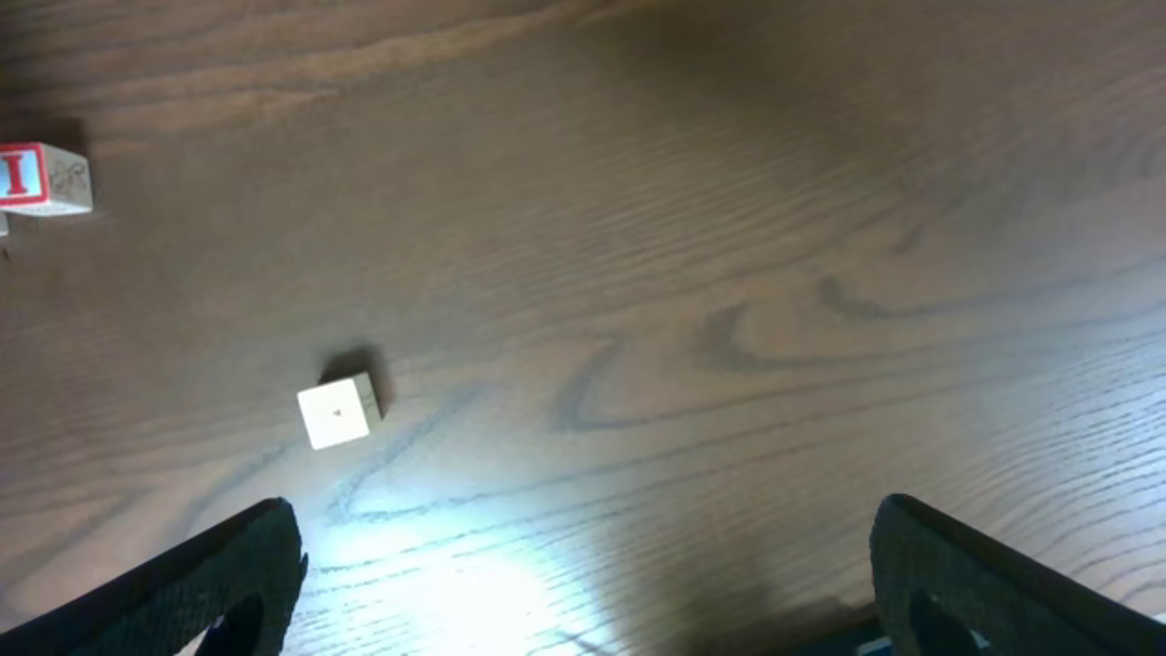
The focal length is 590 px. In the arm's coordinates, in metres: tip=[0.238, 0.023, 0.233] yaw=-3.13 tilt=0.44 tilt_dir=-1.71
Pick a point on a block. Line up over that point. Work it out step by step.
Block: at (337, 403)
Spot straight below the gripper: (549, 387)
Offset right in the image ≈ -0.108 m
Offset up in the image ≈ -0.006 m
Image right, in the arm's axes = (cos(yaw), sin(yaw)) = (cos(-3.13), sin(-3.13)) = (-1.000, -0.012)
Image up, in the arm's axes = (-sin(yaw), cos(yaw)) = (0.012, -1.000)
Move = offset right · image right + offset up · image up = -0.108 · (-1.000, -0.012) + (-0.006) · (0.012, -1.000) = (0.108, 0.007) m
Goal = tip + move = (0.238, 0.023) + (0.108, 0.007) = (0.346, 0.030) m
Distance to move = √(0.108² + 0.007²) = 0.108 m
Already lined up (within 0.02 m)? 0.108 ≥ 0.02, so no
